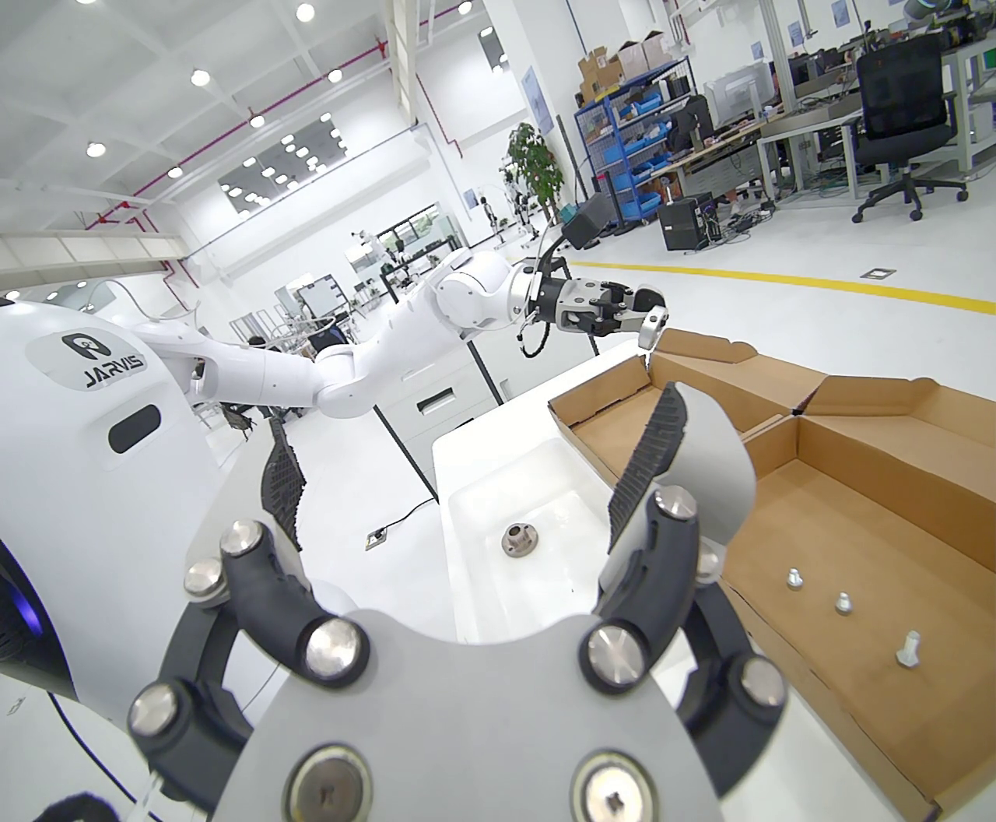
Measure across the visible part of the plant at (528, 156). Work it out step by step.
True size: about 104.0 cm
Endpoints: (512, 131), (556, 201)
Size in pixels = sqrt((556 - 512)^2 + (201 - 131)^2) = 83 px
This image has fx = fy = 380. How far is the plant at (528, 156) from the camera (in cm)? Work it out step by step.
Distance = focal length * true size / size in pixels = 380 * 104.0 / 83 = 476.1 cm
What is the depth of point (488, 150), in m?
6.169
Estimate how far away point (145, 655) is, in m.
0.298
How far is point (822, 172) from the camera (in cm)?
337.2
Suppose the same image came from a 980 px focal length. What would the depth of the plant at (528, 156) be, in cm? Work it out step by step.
Distance = focal length * true size / size in pixels = 980 * 104.0 / 83 = 1228.0 cm
